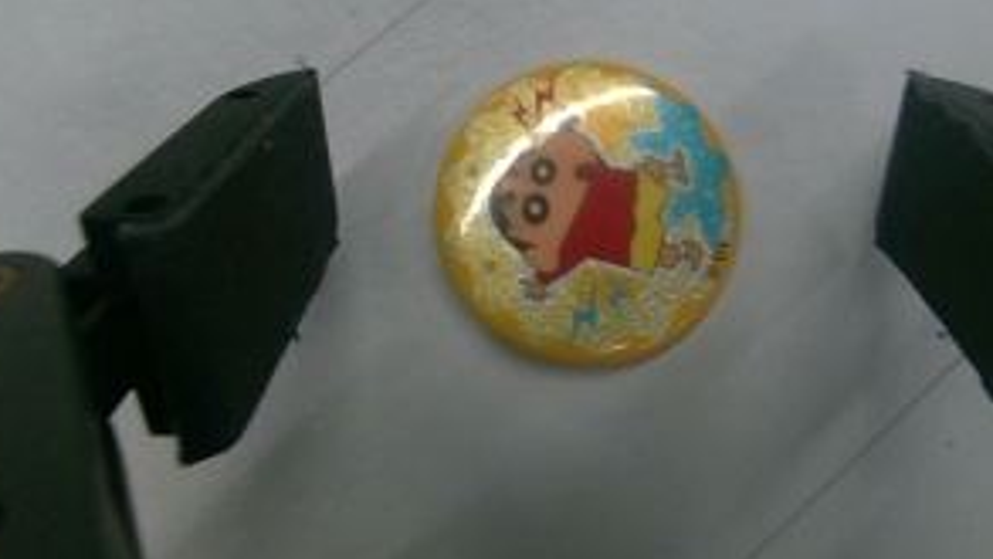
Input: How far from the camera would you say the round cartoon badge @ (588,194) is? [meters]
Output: About 0.106 meters
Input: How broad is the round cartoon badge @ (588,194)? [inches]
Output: About 1.7 inches
